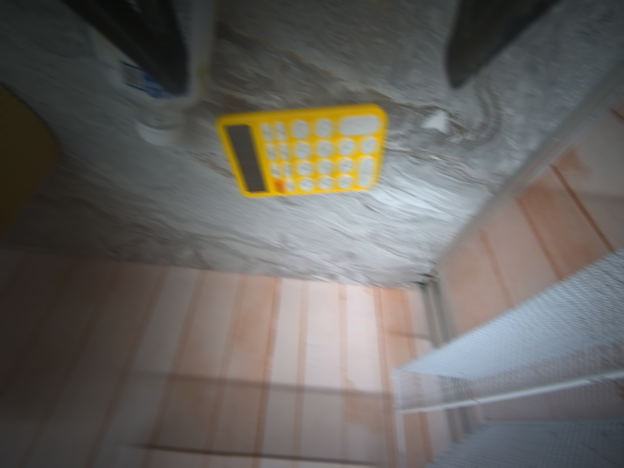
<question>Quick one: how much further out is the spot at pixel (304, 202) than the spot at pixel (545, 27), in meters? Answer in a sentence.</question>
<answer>The spot at pixel (304, 202) is farther by 0.135 metres.</answer>
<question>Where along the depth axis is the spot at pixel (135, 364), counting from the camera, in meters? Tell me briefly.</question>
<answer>0.386 metres or so.</answer>
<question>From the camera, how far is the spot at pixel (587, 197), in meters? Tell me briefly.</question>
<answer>0.259 metres, roughly.</answer>
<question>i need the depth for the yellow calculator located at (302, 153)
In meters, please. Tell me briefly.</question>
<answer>Depth: 0.230 metres.</answer>
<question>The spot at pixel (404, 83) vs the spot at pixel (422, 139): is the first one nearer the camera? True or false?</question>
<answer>true</answer>
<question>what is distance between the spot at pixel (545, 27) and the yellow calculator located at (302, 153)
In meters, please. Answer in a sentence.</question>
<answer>I get 0.182 metres.</answer>
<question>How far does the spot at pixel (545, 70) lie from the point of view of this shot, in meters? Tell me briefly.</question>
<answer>Looks like 0.185 metres.</answer>
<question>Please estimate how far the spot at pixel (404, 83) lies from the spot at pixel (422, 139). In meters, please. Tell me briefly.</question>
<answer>Looks like 0.054 metres.</answer>
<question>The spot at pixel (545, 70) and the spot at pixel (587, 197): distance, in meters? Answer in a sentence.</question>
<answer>I get 0.153 metres.</answer>
